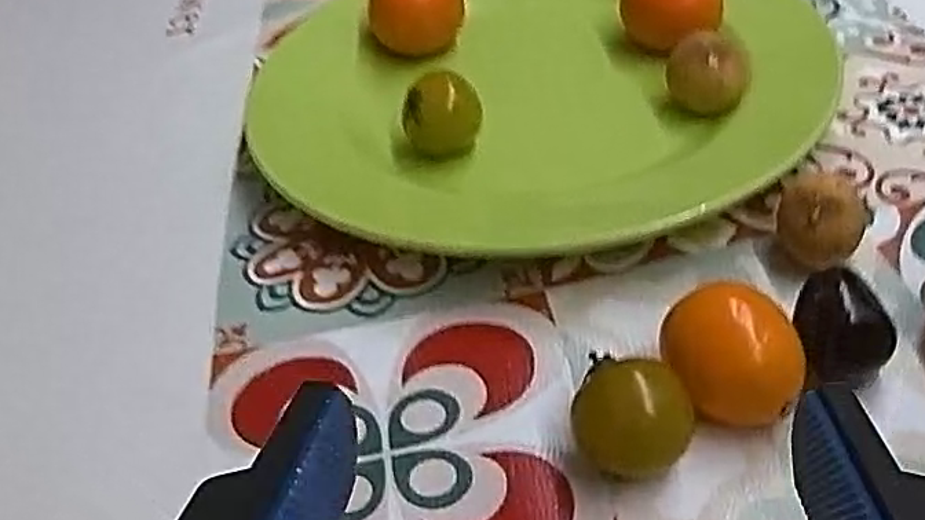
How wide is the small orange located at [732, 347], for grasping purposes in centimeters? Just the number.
3.0

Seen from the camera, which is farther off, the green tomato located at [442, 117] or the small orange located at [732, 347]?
green tomato

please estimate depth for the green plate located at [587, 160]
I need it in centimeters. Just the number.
28.0

